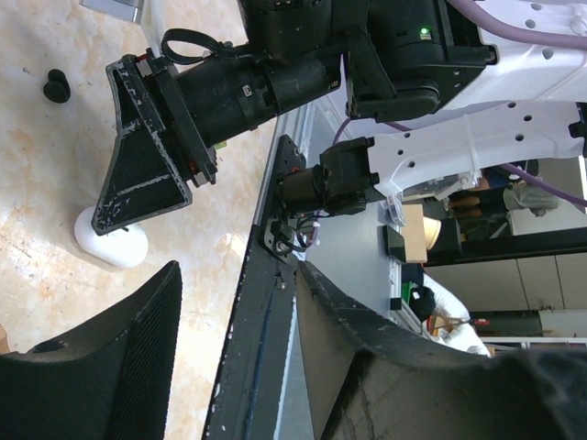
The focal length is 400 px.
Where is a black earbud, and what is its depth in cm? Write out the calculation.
Position in the image: (56, 87)
Opposite edges: (53, 101), (63, 73)
Span in the image = √((63 − 53)² + (101 − 73)²) = 30 px
Physical span ≈ 2.5 cm
Distance from the camera = focal length × physical span / span in the image = 400 × 2.5 / 30 = 33.3 cm
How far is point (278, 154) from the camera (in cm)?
59.5
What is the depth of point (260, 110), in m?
0.27
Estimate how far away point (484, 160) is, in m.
0.41
